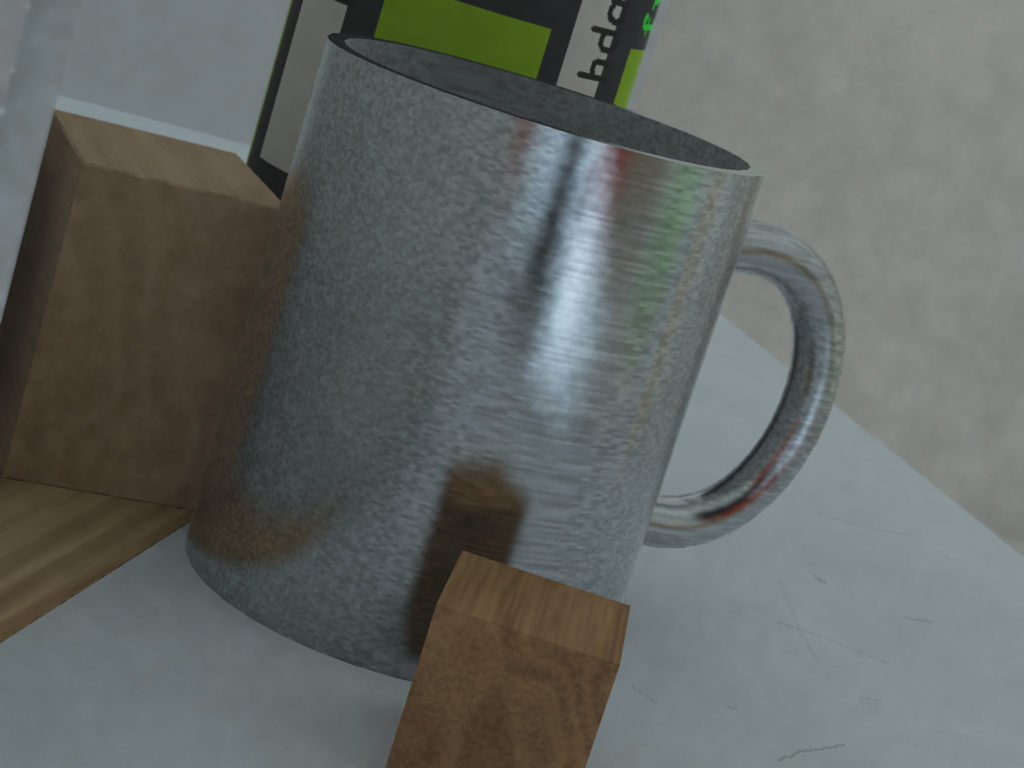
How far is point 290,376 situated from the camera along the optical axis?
334mm

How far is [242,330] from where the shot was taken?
1.218 feet

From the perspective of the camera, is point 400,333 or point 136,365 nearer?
point 400,333

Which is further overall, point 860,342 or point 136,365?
point 860,342

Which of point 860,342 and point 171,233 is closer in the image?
point 171,233

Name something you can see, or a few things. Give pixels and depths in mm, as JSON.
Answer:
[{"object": "block", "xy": [510, 672], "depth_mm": 291}]

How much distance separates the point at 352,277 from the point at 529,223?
31mm

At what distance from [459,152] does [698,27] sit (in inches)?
119.59

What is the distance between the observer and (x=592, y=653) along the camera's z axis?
290 millimetres

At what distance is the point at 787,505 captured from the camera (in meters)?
0.52

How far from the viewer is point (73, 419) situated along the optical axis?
366mm

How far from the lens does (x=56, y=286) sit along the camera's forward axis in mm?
358

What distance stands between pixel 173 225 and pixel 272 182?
0.07 m

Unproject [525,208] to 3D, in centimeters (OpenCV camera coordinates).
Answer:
(0.2, -2.7, 31.5)

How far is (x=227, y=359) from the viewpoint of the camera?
372 millimetres

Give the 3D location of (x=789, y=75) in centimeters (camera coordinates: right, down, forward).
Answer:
(44.4, -49.4, 328.1)

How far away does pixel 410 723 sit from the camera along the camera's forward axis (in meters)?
0.29
